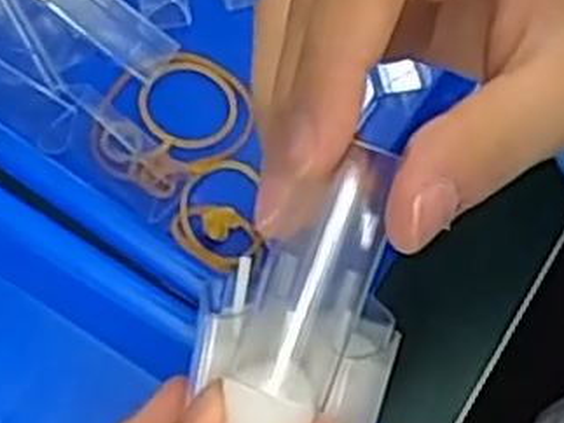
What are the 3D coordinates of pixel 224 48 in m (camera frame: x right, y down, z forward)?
(-0.021, -0.059, 0.376)

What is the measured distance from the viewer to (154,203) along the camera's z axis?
0.352 meters

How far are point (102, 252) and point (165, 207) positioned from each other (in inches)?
1.39

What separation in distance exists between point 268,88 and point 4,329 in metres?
0.152

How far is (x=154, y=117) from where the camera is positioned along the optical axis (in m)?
0.364

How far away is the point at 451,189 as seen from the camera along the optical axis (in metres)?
0.204

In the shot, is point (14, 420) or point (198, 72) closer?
point (14, 420)

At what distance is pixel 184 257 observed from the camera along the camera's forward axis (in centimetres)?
32.7

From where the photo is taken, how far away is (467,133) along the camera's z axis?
21.0 cm

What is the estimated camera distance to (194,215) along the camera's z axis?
0.349 meters

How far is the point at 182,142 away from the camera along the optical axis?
14.23 inches

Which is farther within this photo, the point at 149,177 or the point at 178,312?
the point at 149,177

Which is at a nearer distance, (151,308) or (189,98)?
(151,308)

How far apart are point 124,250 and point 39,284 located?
3.5 centimetres

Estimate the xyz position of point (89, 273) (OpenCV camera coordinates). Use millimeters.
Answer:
(-59, 19, 321)

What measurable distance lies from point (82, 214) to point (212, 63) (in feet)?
0.259

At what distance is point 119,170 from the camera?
0.356m

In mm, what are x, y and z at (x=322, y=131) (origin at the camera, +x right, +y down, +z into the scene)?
(8, -15, 200)

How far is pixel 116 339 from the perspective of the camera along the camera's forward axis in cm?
33.6
